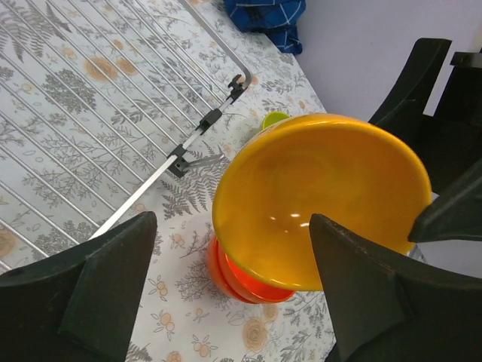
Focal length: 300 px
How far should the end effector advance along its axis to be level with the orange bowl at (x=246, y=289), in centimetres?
3.0 cm.
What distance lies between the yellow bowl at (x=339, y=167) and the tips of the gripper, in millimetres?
79 mm.
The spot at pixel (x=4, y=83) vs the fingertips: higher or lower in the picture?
Higher.
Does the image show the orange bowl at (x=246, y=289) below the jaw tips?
Yes.
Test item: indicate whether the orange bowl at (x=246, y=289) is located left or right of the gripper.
Right.
